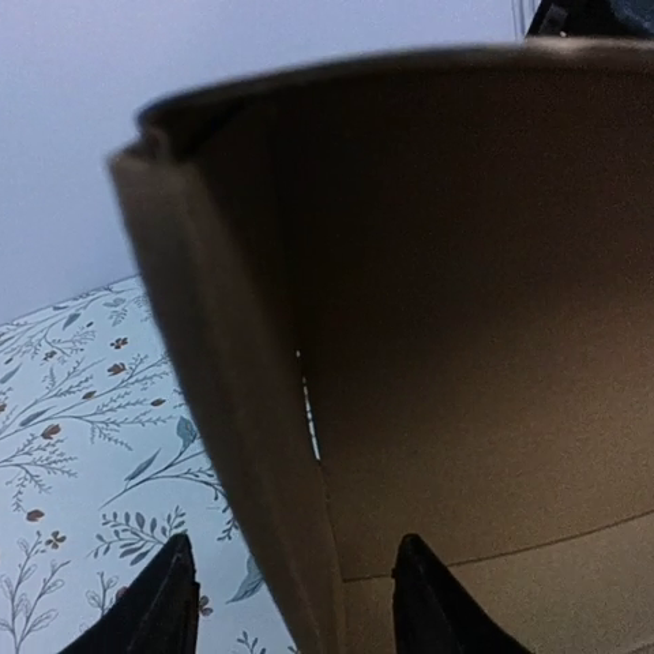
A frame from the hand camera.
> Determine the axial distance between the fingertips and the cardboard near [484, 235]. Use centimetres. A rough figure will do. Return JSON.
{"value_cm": 3}
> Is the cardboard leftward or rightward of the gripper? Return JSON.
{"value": "right"}
